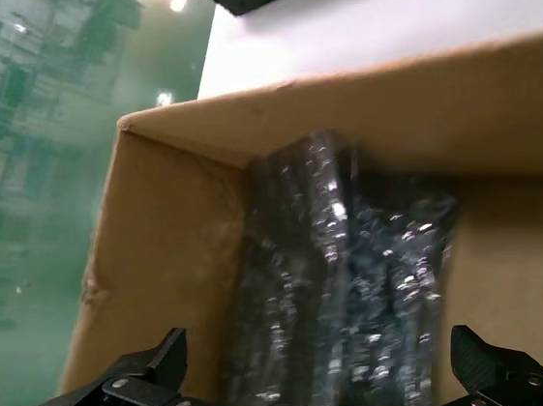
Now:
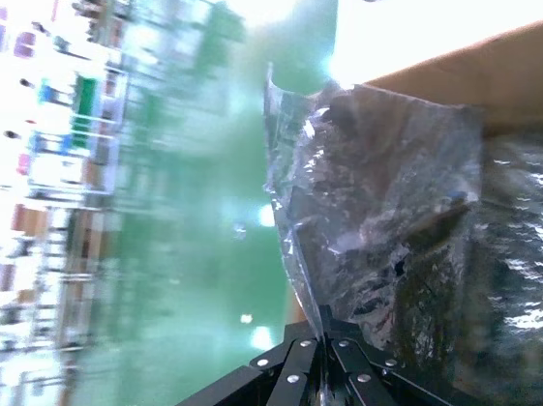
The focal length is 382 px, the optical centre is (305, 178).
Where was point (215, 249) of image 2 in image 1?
[76, 253]
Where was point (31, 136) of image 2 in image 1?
out of view
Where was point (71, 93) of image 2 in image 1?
out of view
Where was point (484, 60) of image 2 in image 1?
[286, 104]
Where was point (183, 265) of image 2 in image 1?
[34, 268]
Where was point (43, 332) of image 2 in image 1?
out of view
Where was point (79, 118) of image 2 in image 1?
out of view
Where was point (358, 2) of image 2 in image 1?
[231, 14]
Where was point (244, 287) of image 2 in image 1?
hidden
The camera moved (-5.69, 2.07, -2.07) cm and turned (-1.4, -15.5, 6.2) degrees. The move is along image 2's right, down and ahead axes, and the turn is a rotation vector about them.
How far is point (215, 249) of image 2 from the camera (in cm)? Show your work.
Same point in image 1: (76, 253)
Lens distortion: small
Without the rotation = (76, 253) rotated by (1.4, 15.5, -6.2) degrees = (208, 252)
Parallax in x = 208 − 215 = -7 px, too small to triangulate
Depth by eye ≈ 254.2 cm
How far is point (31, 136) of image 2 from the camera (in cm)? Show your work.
Same point in image 1: out of view, so can't triangulate
Depth by eye ≈ 486.3 cm
